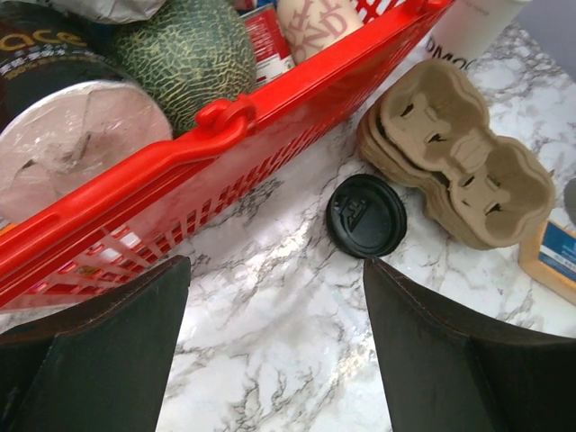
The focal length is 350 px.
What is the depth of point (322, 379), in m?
0.355
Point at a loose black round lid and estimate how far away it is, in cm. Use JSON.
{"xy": [366, 216], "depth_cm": 39.4}
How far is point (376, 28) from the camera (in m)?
0.194
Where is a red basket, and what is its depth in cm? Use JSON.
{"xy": [225, 121], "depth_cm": 14.0}
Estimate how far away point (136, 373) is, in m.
0.099
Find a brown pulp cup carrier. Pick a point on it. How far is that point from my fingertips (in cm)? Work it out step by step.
Where the fingertips would meet: pixel (275, 264), depth ≈ 14.9 cm
Brown pulp cup carrier: pixel (458, 167), depth ≈ 37.2 cm
Forward = object depth - fingertip depth = 37.2 - 14.9 = 22.3 cm
Right of the fingertips ≈ 18.5 cm
Down from the fingertips ≈ -7.4 cm
Straight-line distance = sqrt(forward^2 + right^2 + down^2) = sqrt(22.3^2 + 18.5^2 + (-7.4)^2) = 29.9 cm
